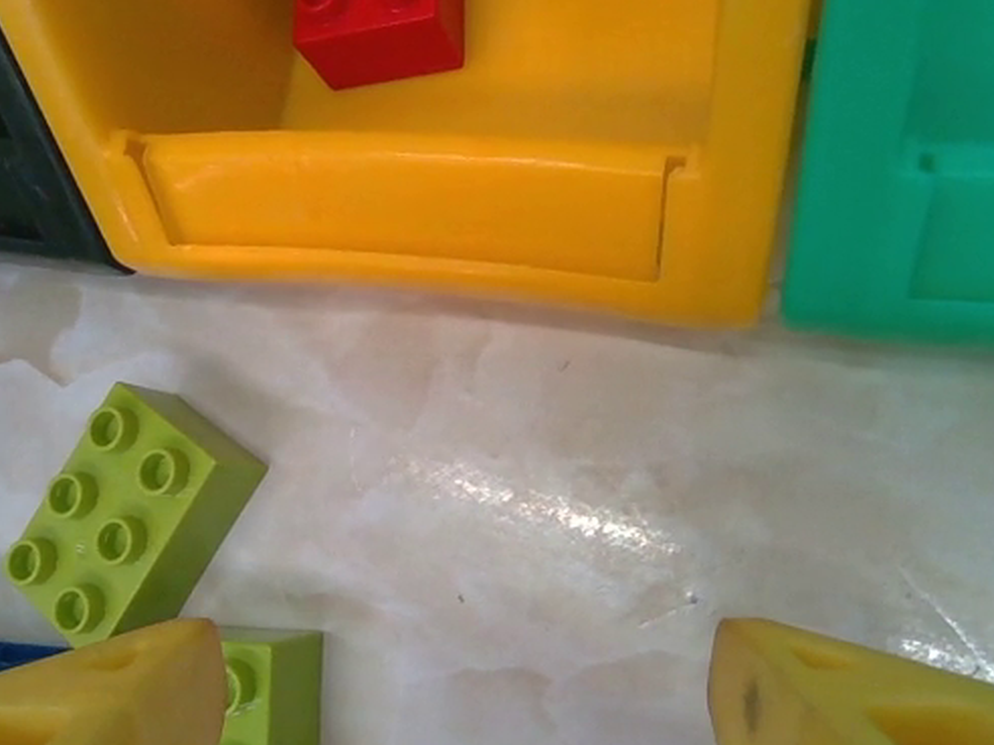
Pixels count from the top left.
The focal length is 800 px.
Which side of the image would the lime lego near (x=130, y=513) move toward on its way to the green bin near (x=970, y=110), the left or the right? Return JSON.
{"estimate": "right"}
For the lime lego near (x=130, y=513) to end up at the orange-yellow bin near (x=421, y=198), does it shift right or left? Return JSON.
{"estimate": "right"}
Which vertical direction in the image is the lime lego near (x=130, y=513) from the orange-yellow bin near (x=421, y=198)? Answer up or down. Return JSON.
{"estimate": "down"}
Which vertical image direction should the gripper follow to line up with the green bin near (x=970, y=110)? Return JSON.
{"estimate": "up"}
Looking at this image, if the gripper moves 3cm forward, will the fingertips travel beyond the lime lego near (x=130, y=513)? Return JSON.
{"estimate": false}
